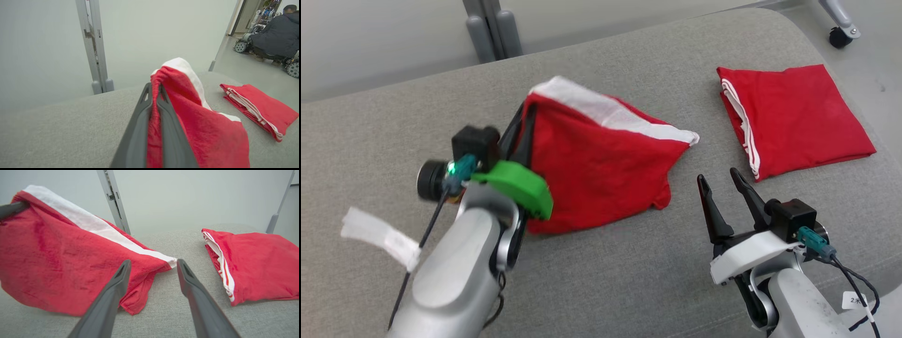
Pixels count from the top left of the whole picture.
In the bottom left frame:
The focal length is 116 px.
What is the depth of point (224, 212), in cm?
67.9
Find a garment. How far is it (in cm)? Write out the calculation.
Location: (58, 263)
Opposite edges: (50, 311), (101, 218)
Size in pixels = sqrt((101 - 50)^2 + (311 - 218)^2) = 106 px
True size ≈ 18.0 cm
Depth = focal length * true size / size in pixels = 116 * 18.0 / 106 = 19.7 cm
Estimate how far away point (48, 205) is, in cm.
17.6
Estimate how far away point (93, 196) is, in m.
0.648
